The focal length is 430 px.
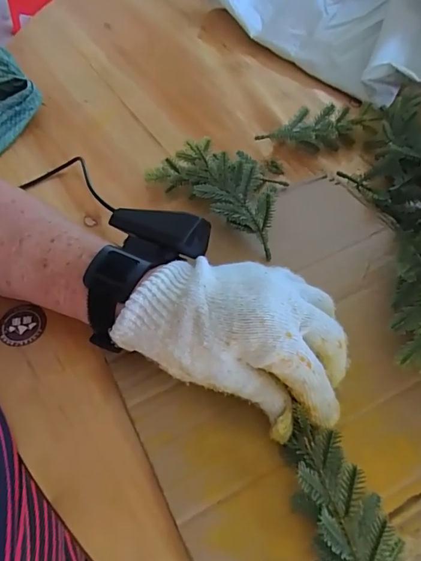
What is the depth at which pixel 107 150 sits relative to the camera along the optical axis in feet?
1.391

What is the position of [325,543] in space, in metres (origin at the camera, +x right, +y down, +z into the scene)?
(0.060, 0.136, 0.221)

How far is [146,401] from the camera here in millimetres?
280

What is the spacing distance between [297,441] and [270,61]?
0.454m

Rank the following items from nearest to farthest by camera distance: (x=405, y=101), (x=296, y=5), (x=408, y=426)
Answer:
(x=408, y=426) < (x=405, y=101) < (x=296, y=5)

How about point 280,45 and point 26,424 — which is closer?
point 26,424

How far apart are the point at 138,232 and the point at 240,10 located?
0.408 m

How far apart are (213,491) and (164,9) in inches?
23.49

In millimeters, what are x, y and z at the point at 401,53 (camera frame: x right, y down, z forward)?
(202, -240, 452)

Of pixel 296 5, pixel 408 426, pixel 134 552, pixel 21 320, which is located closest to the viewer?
pixel 134 552

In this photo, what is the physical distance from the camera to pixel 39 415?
284 millimetres

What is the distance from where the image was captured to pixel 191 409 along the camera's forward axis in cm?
27.7

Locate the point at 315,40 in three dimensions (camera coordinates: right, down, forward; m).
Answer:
(0.122, -0.278, 0.495)

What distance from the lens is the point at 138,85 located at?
0.480 meters

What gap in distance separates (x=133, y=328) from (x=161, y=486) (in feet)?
0.315

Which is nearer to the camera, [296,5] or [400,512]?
[400,512]

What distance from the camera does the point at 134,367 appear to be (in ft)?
0.954

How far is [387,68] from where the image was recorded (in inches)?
16.86

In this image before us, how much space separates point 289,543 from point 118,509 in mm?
99

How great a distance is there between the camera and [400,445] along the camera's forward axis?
0.265 meters

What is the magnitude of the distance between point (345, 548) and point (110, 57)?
540 mm

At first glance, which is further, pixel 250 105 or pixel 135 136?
pixel 250 105

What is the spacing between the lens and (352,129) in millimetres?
418
